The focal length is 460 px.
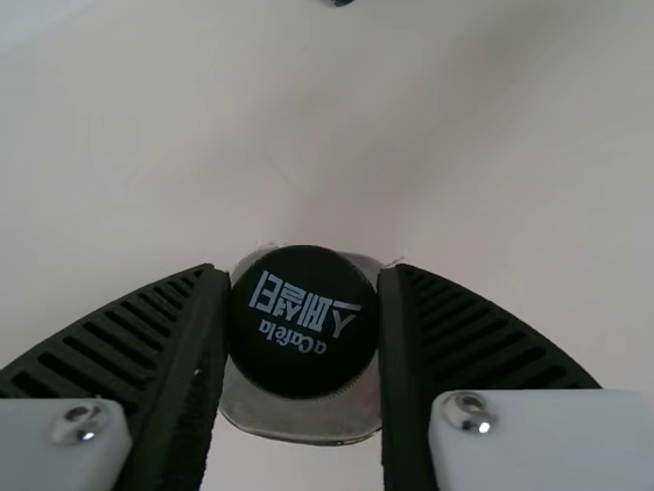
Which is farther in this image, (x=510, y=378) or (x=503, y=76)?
(x=503, y=76)

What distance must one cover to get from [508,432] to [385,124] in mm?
283

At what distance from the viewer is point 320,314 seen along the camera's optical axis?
4.44 inches

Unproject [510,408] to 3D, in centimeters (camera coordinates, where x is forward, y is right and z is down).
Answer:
(6.7, 2.7, 2.4)

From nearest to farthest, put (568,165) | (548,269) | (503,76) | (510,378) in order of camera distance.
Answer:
1. (510,378)
2. (548,269)
3. (568,165)
4. (503,76)

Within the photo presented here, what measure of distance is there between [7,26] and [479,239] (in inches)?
14.78

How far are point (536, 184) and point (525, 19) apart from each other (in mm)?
147

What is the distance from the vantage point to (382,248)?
0.293 m

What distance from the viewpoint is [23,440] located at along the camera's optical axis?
0.063 m

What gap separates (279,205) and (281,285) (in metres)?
0.193

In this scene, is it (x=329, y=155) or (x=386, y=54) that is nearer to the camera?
(x=329, y=155)

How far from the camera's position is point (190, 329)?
0.318 feet

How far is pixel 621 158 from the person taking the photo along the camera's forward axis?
12.35 inches

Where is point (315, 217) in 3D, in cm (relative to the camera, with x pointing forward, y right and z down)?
(30.0, -0.8, -1.8)

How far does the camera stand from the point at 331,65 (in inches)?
13.33

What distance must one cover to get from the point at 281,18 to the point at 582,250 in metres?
0.279

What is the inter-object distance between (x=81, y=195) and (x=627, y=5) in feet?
1.453

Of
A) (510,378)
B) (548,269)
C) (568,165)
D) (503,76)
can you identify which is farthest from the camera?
(503,76)

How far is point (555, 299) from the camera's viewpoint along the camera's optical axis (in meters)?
0.282

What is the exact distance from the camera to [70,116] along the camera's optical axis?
0.324m

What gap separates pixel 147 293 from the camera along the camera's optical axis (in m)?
0.108

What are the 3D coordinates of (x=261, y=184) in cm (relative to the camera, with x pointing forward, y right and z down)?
(30.8, -4.4, -4.1)

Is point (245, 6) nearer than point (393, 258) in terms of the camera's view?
No
